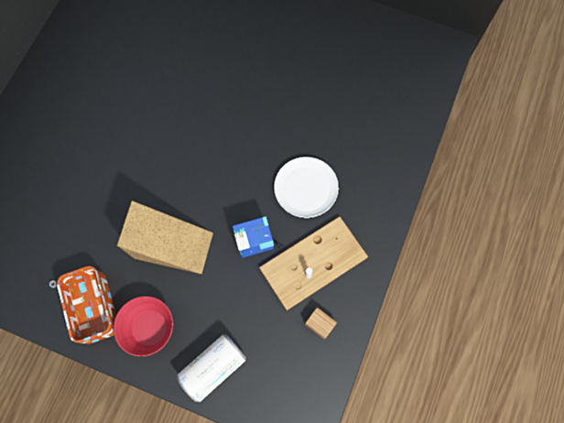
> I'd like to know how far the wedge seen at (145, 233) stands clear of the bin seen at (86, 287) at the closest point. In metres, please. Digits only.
0.07
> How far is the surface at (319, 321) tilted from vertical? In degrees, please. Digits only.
90
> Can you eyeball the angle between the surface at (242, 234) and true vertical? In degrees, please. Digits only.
90
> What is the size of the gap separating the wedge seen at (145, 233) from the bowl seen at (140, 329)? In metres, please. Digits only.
0.07
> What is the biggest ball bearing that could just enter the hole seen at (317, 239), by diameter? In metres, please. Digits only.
0.02
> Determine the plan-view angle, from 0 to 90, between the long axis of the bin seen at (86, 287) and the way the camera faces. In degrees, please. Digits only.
17
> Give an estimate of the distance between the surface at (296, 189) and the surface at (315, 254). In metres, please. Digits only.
0.15
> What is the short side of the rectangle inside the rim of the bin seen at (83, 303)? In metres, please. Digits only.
0.07
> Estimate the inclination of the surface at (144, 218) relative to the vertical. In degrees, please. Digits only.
51
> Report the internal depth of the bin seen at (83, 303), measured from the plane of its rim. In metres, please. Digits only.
0.05
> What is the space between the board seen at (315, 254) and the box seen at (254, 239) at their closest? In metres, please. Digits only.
0.02
